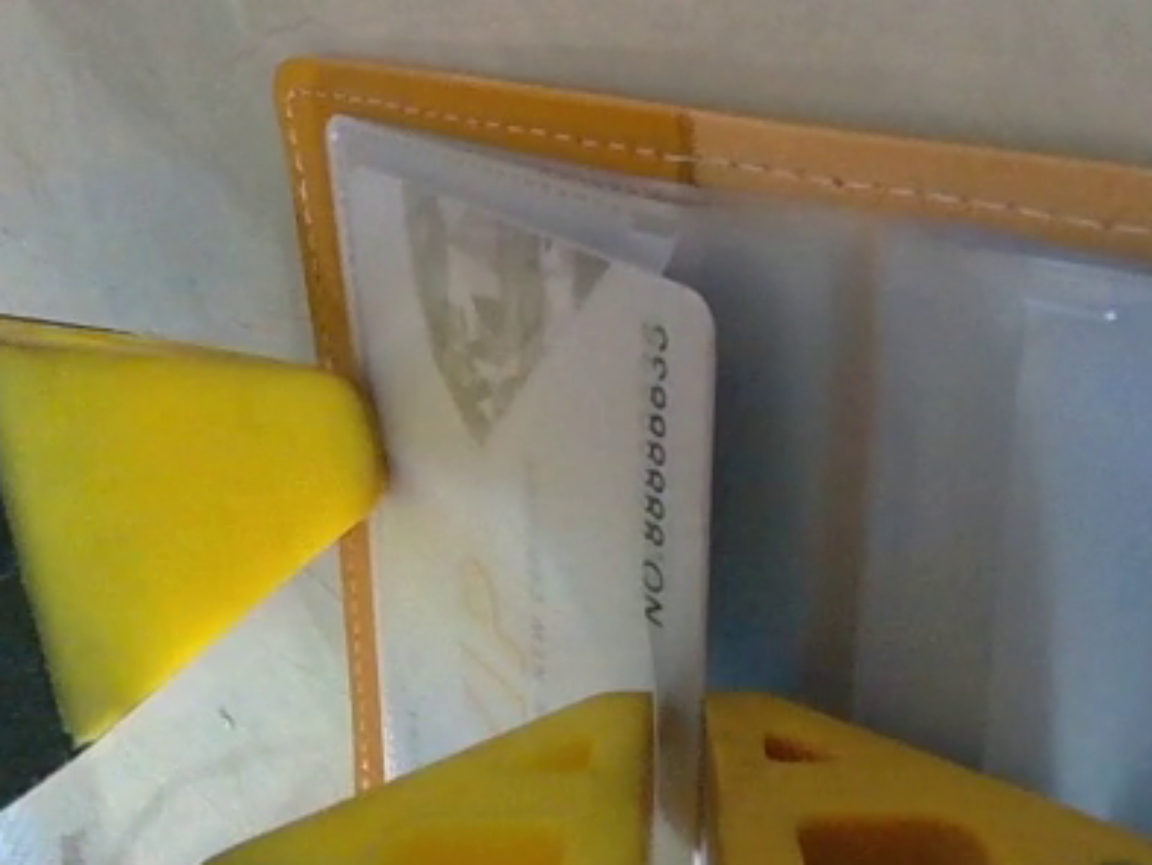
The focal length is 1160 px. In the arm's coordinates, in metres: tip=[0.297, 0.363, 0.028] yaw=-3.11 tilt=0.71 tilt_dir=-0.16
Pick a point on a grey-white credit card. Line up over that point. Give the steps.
Grey-white credit card: at (540, 497)
Where the gripper would land: (761, 685)
Error right in the image: about -0.022 m
Error up in the image: about 0.014 m
Image right, in the arm's axes = (cos(yaw), sin(yaw)) = (cos(-3.11), sin(-3.11)) = (-1.000, -0.032)
Image up, in the arm's axes = (-sin(yaw), cos(yaw)) = (0.032, -1.000)
Move = error right * image right + error up * image up = -0.022 * (-1.000, -0.032) + 0.014 * (0.032, -1.000) = (0.022, -0.013) m
Target = tip + move = (0.297, 0.363) + (0.022, -0.013) = (0.319, 0.350) m
Distance to move = sqrt(0.022^2 + (-0.013)^2) = 0.026 m
Lined up before moving (within 0.02 m)? 0.026 >= 0.02, so no
